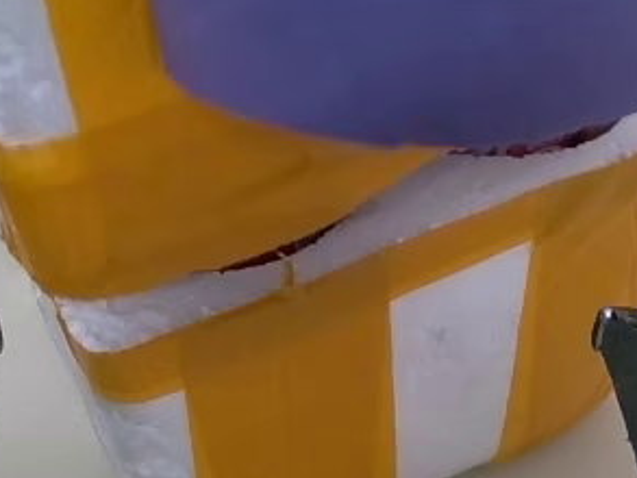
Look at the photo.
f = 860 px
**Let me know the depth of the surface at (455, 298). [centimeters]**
Around 19.7 cm.

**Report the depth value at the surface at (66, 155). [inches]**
Depth: 4.8 in.

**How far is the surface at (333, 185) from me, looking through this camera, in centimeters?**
The surface at (333, 185) sits about 15.2 cm away.

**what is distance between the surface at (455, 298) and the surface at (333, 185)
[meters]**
They're about 0.057 m apart.

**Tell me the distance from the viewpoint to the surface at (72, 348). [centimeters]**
16.7 cm.

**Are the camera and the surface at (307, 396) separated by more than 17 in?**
No

